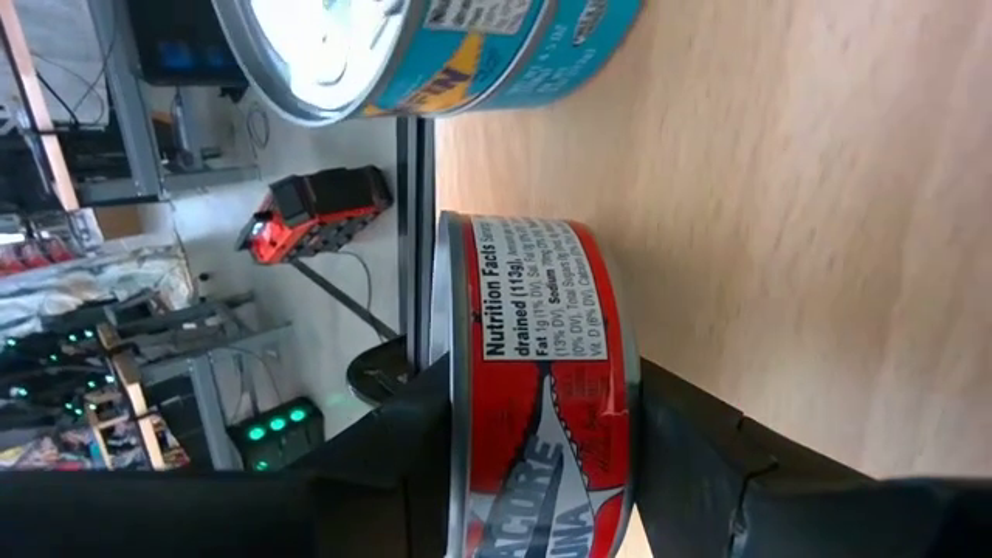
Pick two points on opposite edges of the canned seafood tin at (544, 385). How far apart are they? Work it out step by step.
Real span ~ 3.2 cm
Endpoints: (451, 385), (637, 385)
Span in pixels = 637 - 451 = 186 px
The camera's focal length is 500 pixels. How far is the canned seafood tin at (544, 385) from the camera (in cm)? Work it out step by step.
Distance = focal length * real span / span in pixels = 500 * 3.2 / 186 = 8.6 cm
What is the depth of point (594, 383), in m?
0.08
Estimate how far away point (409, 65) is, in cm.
8.3
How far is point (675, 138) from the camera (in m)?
0.11
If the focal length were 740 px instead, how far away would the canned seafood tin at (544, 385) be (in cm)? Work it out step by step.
Distance = focal length * real span / span in pixels = 740 * 3.2 / 186 = 12.7 cm
